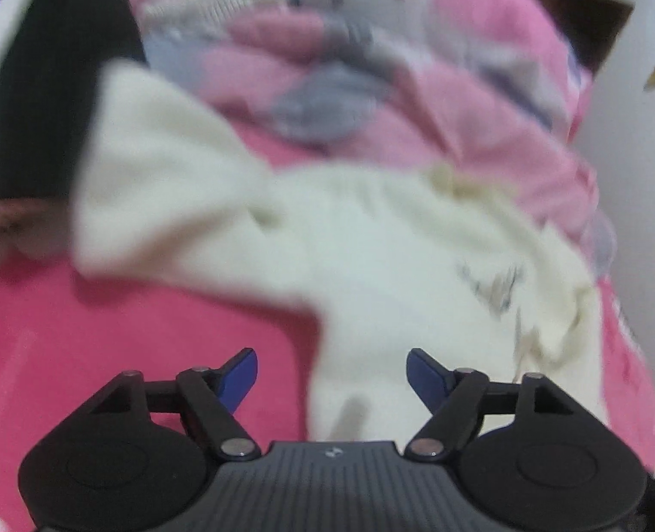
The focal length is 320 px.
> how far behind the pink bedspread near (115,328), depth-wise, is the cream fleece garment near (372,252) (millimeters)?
120
